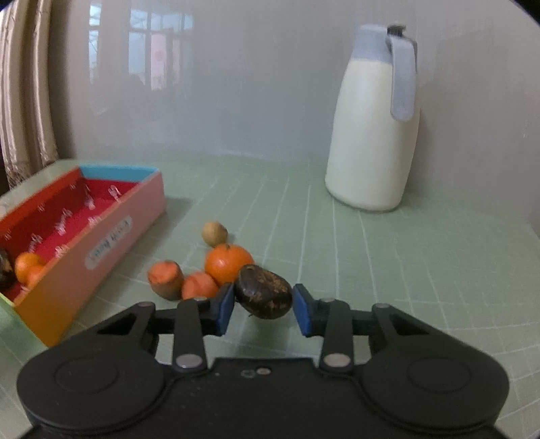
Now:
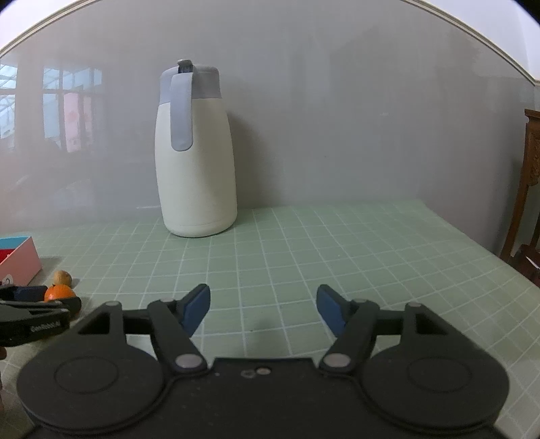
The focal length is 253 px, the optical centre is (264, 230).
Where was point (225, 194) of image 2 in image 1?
[404, 173]
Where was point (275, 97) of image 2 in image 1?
[447, 87]
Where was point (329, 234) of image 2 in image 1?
[478, 239]
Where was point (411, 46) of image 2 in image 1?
out of view
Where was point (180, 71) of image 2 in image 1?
[389, 33]
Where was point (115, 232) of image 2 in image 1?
[260, 181]
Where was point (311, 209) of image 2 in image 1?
[454, 207]
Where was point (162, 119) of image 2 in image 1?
[360, 75]
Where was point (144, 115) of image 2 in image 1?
[311, 62]
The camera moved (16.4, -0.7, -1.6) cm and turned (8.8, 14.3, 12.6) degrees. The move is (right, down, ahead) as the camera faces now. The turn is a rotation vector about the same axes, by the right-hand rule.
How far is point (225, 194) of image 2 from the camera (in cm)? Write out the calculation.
Same point in image 1: (404, 173)
Lens distortion: too large to triangulate
Depth by eye: about 39.2 cm
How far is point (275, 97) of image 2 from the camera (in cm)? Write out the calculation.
Same point in image 1: (447, 87)
Lens distortion: too large to triangulate
Depth by eye: about 43.9 cm
